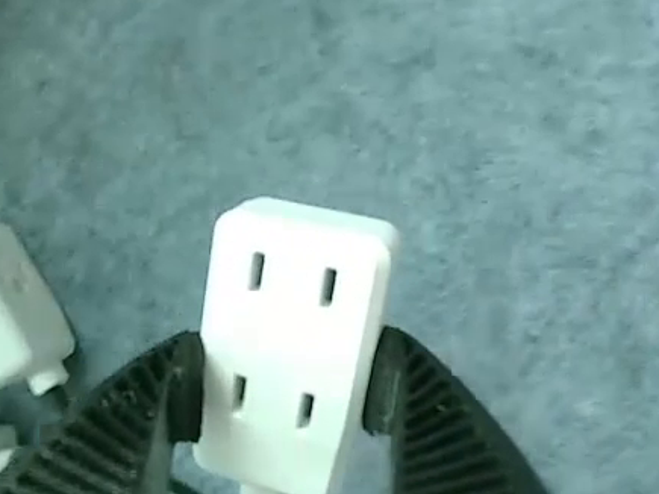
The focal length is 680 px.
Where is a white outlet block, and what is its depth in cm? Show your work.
Location: (296, 293)
Endpoints: (261, 483), (310, 207)
Size in pixels = sqrt((310 - 261)^2 + (483 - 207)^2) = 280 px
Physical size ≈ 5.0 cm
Distance from the camera = focal length * physical size / size in pixels = 680 * 5.0 / 280 = 12.1 cm
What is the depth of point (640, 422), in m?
0.179
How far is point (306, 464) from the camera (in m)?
0.121
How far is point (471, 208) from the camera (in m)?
0.190
